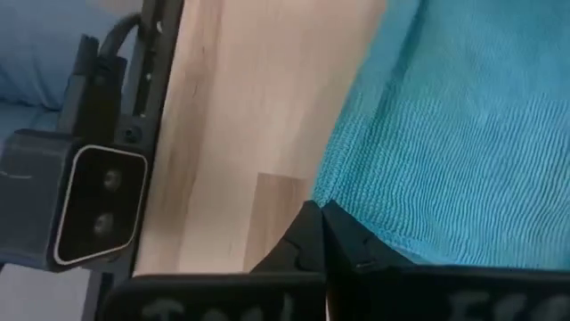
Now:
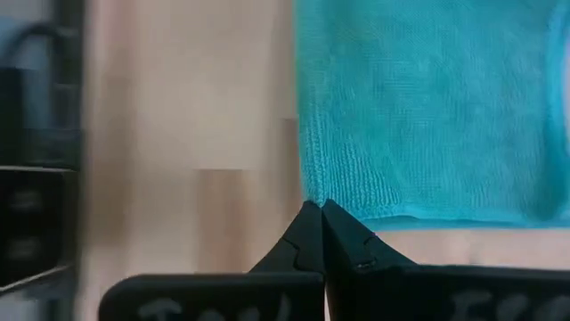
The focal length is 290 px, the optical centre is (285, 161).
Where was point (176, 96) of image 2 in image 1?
[248, 101]
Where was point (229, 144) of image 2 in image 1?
[291, 153]
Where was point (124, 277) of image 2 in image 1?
[175, 264]
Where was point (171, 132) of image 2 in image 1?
[238, 134]
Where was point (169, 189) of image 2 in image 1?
[229, 187]
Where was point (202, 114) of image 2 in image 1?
[270, 121]
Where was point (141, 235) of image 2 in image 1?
[196, 227]
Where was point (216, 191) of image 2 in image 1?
[273, 196]
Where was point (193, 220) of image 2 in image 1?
[247, 221]
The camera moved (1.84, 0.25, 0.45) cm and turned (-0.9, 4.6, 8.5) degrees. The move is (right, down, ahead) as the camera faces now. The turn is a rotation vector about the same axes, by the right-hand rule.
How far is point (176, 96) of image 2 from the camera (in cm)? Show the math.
In image 1: (248, 101)
Lens distortion: small
With the camera's turn undone = (248, 101) rotated by (0.9, -4.6, -8.5) degrees = (215, 103)
Shift in x = 215 - 176 = 39 px
Pixels from centre = 215 - 285 = -70 px
Depth = (focal length × move right - pixels from centre × move ahead) / shift = (290 × 1.84 - (-70) × 0.45) / 39 = (533.6 - (-31.5)) / 39 = 565.1 / 39 = 14.5 cm
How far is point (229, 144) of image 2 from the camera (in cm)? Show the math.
In image 1: (291, 153)
Lens distortion: small
With the camera's turn undone = (291, 153) rotated by (0.9, -4.6, -8.5) degrees = (266, 149)
Shift in x = 266 - 229 = 37 px
Pixels from centre = 266 - 285 = -19 px
Depth = (focal length × move right - pixels from centre × move ahead) / shift = (290 × 1.84 - (-19) × 0.45) / 37 = (533.6 - (-8.55)) / 37 = 542.15 / 37 = 14.7 cm
